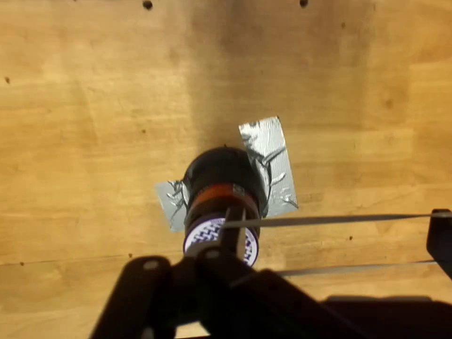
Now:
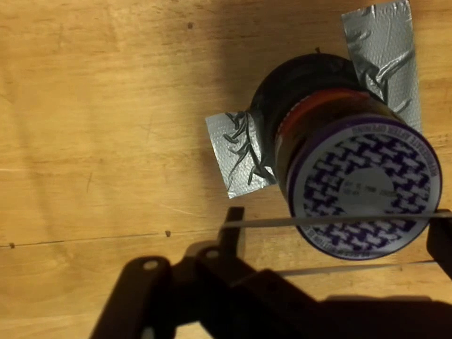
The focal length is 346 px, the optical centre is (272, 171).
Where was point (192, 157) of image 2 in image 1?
[146, 208]
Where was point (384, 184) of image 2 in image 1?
hidden
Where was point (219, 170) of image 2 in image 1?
[164, 215]
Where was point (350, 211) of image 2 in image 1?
hidden
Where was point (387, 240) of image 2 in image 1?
hidden
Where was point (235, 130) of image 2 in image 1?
[174, 191]
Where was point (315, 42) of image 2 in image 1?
[223, 140]
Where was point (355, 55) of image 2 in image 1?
[248, 149]
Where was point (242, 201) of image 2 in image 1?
[180, 235]
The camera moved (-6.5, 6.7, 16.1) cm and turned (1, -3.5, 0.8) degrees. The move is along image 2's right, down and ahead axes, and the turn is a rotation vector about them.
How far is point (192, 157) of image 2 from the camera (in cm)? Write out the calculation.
In image 1: (146, 208)
Lens distortion: small
Without the rotation = (146, 208) rotated by (-1, 3.5, -0.8) degrees = (170, 215)
Disparity in y = 215 - 157 = 58 px
Pixels from centre = 215 - 171 = 44 px
Depth = (focal length * move down - pixels from centre * move ahead) / disparity = (346 * 6.7 - 44 * 16.1) / 58 = (2318.2 - 708.4) / 58 = 1609.8 / 58 = 27.8 cm
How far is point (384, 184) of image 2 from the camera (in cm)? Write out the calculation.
In image 1: hidden, so can't triangulate
Estimated depth ≈ 14.8 cm
